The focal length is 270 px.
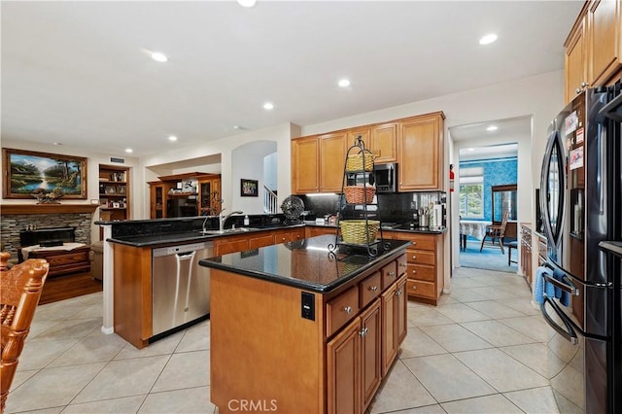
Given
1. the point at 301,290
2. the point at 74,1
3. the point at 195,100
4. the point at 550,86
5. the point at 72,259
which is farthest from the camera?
the point at 72,259

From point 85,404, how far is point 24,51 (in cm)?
320

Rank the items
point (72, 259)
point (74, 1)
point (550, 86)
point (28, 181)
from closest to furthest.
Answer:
point (74, 1), point (550, 86), point (72, 259), point (28, 181)

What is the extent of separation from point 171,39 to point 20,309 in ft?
7.99

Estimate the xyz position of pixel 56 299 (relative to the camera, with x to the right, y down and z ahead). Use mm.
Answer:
(-3421, 1249, 3625)

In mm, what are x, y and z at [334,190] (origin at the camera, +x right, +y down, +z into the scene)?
(400, -269, 4523)

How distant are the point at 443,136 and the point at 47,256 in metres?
6.97

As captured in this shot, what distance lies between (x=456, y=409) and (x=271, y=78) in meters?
3.49

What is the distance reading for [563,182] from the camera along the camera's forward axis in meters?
1.54

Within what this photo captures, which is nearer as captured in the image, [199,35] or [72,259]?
[199,35]

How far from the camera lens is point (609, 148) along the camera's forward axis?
4.18ft

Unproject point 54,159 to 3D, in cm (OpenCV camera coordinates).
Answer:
(-631, -116, 663)

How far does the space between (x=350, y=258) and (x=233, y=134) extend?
196 inches

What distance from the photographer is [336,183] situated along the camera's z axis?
4.52m

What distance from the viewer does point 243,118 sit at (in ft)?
15.6

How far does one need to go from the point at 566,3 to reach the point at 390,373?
10.2 ft

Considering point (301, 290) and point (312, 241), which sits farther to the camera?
point (312, 241)

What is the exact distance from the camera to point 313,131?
203 inches

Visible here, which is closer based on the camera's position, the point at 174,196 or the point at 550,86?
the point at 550,86

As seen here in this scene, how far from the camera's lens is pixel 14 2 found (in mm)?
1959

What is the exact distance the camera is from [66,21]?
218cm

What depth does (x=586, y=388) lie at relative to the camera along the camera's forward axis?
1312mm

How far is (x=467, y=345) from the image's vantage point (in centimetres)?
243
